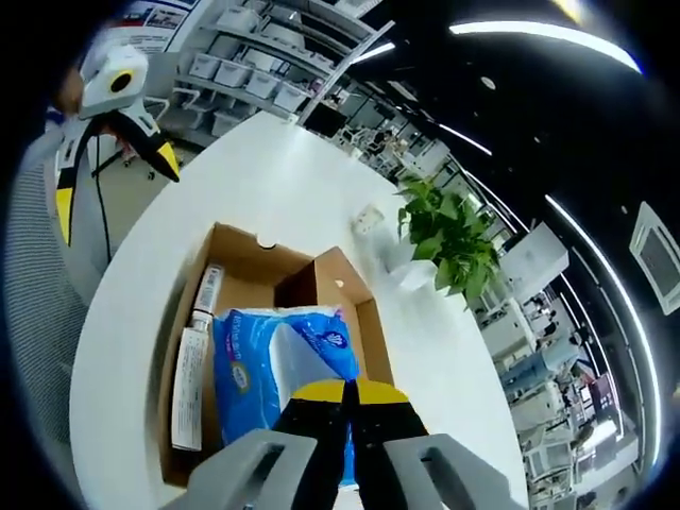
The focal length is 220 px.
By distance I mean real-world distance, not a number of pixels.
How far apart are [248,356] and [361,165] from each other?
158.3 cm

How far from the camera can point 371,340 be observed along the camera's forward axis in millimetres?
378

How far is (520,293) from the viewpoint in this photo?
3.802m

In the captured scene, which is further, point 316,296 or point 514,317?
point 514,317

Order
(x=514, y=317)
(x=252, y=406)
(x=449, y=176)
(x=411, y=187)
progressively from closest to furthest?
(x=252, y=406) → (x=411, y=187) → (x=514, y=317) → (x=449, y=176)

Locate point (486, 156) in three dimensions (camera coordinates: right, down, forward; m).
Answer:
(3.373, -2.911, 4.299)

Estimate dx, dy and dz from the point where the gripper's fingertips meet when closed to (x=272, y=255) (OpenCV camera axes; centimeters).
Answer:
(-12.1, -8.0, 17.2)

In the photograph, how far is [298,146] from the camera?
918 millimetres

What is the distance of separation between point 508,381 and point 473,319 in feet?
6.642

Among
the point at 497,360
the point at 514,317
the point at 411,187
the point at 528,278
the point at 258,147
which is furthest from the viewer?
the point at 528,278

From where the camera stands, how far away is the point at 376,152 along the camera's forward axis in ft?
15.998

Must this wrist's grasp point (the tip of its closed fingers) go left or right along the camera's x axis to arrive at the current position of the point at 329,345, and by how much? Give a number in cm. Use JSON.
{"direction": "left", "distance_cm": 2.4}

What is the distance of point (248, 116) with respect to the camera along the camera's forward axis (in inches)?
69.87

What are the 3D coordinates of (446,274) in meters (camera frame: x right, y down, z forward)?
(0.228, 0.003, 0.500)

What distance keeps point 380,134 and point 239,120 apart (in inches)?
170.87

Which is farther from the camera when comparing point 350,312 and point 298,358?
point 350,312

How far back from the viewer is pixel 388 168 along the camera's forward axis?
4987 millimetres

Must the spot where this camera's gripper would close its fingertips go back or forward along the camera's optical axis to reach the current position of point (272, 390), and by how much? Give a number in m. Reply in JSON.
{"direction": "back", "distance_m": 0.030}

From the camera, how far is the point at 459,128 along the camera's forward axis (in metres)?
4.255

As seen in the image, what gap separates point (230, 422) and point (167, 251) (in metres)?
0.296

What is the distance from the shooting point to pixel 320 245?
0.514 metres

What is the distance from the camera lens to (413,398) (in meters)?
0.385

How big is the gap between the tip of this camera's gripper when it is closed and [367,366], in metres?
0.248

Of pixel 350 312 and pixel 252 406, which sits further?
pixel 350 312

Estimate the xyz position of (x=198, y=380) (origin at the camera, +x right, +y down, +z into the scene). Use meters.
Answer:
(-0.137, 0.096, 0.149)

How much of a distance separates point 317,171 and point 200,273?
70.9 cm
